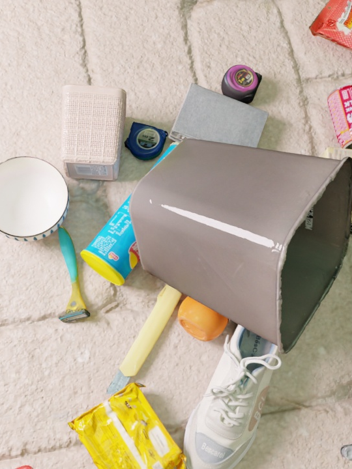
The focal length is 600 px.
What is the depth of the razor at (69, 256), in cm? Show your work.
Opposite edges: (58, 227), (80, 319)
Actual span across the view ≈ 13.0 cm
Span in the image = sqrt((80 - 58)^2 + (319 - 227)^2) = 95 px
Distance from the camera = focal length * actual span / span in the image = 600 * 13.0 / 95 = 82.1 cm
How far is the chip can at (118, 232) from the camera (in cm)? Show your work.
Opposite edges: (177, 143), (82, 258)
Actual span across the view ≈ 20.9 cm
Span in the image = sqrt((177 - 82)^2 + (258 - 143)^2) = 149 px
Distance from the camera = focal length * actual span / span in the image = 600 * 20.9 / 149 = 84.2 cm
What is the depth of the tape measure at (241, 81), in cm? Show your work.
Opposite edges: (223, 76), (257, 89)
Actual span across the view ≈ 5.7 cm
Span in the image = sqrt((257 - 223)^2 + (89 - 76)^2) = 36 px
Distance from the camera = focal length * actual span / span in the image = 600 * 5.7 / 36 = 95.0 cm
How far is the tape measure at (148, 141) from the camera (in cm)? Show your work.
Opposite edges: (127, 137), (163, 149)
Actual span across the view ≈ 5.7 cm
Span in the image = sqrt((163 - 127)^2 + (149 - 137)^2) = 38 px
Distance from the camera = focal length * actual span / span in the image = 600 * 5.7 / 38 = 90.0 cm
